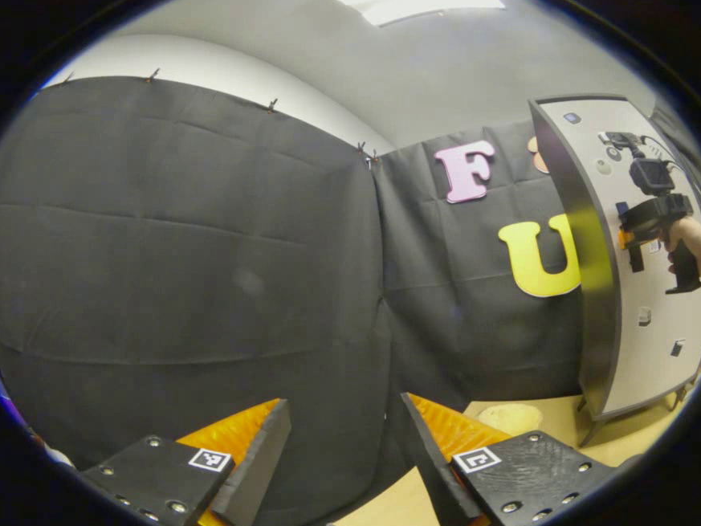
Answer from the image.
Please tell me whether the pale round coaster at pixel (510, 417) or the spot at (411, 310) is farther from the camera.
the spot at (411, 310)

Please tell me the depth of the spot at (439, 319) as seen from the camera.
97.3 cm

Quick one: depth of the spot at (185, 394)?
44.6 cm

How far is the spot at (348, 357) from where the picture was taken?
87.5 cm

